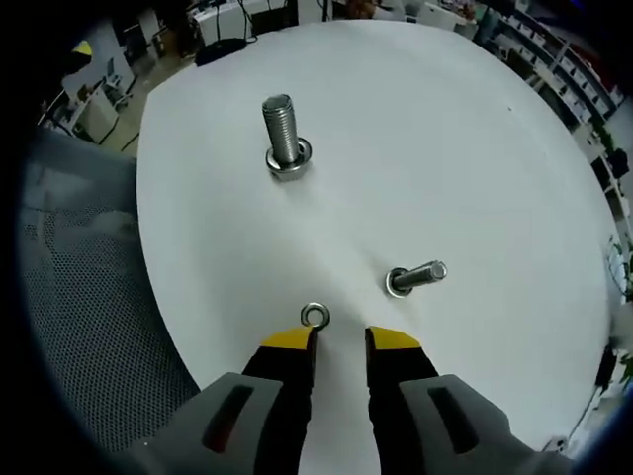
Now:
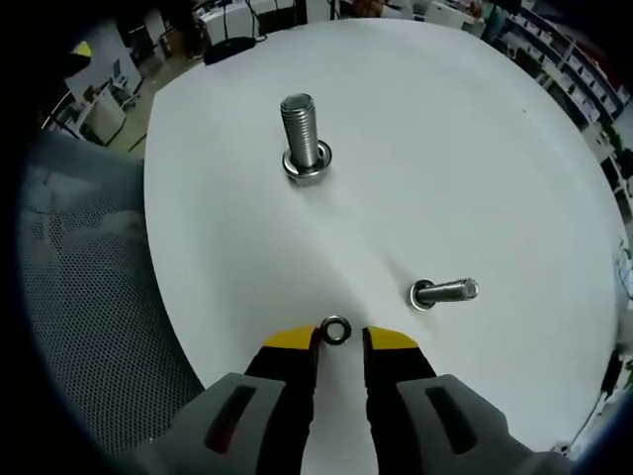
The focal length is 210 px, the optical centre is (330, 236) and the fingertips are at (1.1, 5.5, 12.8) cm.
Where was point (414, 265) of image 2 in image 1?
[393, 257]
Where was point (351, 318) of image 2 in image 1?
[331, 307]
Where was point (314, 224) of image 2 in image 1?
[295, 218]
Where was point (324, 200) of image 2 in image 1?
[305, 195]
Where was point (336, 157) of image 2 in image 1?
[317, 154]
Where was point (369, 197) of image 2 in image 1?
[348, 191]
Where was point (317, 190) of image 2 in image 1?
[299, 185]
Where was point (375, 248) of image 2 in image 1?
[353, 240]
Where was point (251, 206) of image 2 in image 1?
[237, 201]
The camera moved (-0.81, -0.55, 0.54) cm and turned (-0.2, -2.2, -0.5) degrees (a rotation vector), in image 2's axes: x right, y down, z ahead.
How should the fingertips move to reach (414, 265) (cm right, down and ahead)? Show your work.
Same point in image 1: (393, 257)
Lens distortion: too large to triangulate
Depth by eye: about 13.8 cm
Right of the camera: about 5.9 cm
Down from the camera: about 2.0 cm
Offset = (right, down, depth) - fingertips = (5.9, 2.0, 13.8) - (1.1, 5.5, 12.8) = (4.8, -3.5, 1.0) cm
Between the fingers? no
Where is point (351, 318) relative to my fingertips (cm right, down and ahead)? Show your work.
Same point in image 1: (331, 307)
Lens distortion: small
Corrected for the turn = (331, 307) rotated by (0.2, 2.2, 0.5) degrees = (338, 306)
Disparity in x = 338 - 351 = -13 px
Pixels from centre = 338 - 330 = 8 px
Depth = (focal length * move right - pixels from centre * move ahead) / disparity = (210 * (-0.81) - 8 * 0.54) / (-13) = (-170.1 - 4.32) / (-13) = -174.42 / (-13) = 13.4 cm
Right of the camera: about 1.4 cm
Down from the camera: about 5.5 cm
Offset = (right, down, depth) - fingertips = (1.4, 5.5, 13.4) - (1.1, 5.5, 12.8) = (0.3, 0.0, 0.6) cm
Between the fingers? maybe
